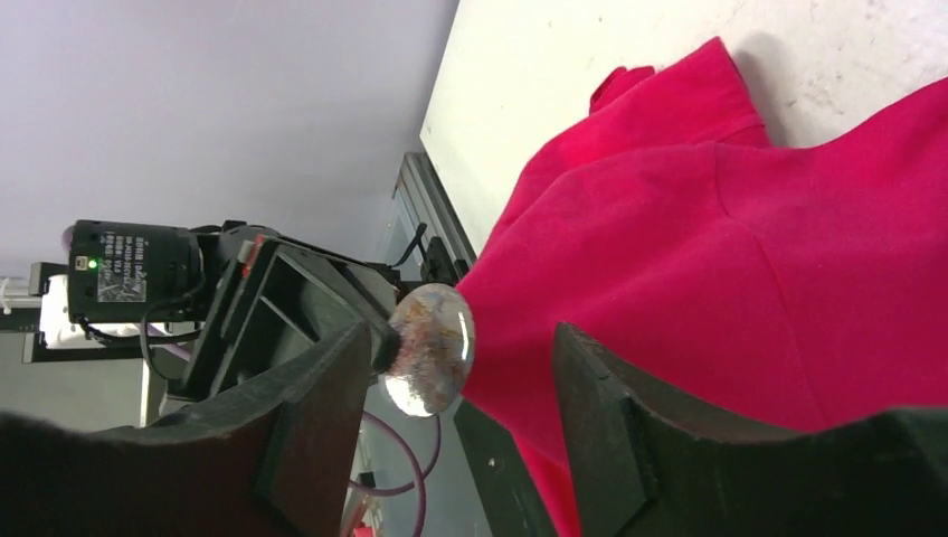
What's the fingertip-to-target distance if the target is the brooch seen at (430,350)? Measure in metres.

0.013 metres.

